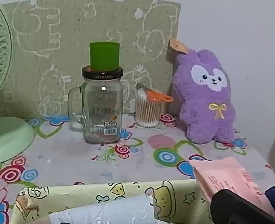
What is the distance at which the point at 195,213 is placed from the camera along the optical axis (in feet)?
0.73

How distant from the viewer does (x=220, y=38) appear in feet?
1.83

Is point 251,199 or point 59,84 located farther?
point 59,84

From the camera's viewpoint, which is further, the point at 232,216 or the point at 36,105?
the point at 36,105

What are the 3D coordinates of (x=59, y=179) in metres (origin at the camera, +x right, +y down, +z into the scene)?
(-0.123, 0.103, 0.339)

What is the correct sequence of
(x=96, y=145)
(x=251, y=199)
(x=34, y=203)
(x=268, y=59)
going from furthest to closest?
(x=268, y=59)
(x=96, y=145)
(x=34, y=203)
(x=251, y=199)

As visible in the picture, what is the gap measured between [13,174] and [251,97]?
2.157 ft

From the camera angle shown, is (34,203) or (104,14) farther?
(104,14)

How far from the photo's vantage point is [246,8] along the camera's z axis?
1.751ft

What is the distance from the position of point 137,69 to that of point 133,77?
0.02m

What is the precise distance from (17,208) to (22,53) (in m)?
0.41

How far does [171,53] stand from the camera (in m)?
0.55

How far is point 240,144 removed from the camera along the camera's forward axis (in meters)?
0.50

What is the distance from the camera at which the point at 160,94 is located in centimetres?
48.8

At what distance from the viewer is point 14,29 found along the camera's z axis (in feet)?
1.46

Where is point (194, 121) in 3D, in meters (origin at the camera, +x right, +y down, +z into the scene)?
(0.120, 0.017, 0.475)

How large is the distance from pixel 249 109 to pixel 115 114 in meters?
0.46

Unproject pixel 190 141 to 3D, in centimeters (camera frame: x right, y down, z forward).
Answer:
(11.2, 5.8, 48.0)

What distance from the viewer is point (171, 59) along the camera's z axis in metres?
0.56

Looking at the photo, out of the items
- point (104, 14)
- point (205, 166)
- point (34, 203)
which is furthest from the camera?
point (104, 14)

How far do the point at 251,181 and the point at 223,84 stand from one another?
398 mm

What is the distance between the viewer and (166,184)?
206 millimetres

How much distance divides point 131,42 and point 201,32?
0.18 m
